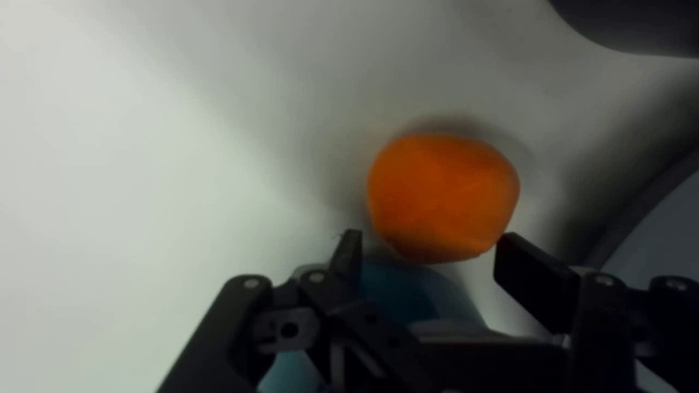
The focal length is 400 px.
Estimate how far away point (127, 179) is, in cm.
18.2
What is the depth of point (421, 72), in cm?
17.0
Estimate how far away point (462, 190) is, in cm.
14.7
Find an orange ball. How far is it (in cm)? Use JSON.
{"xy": [443, 184], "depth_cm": 14.8}
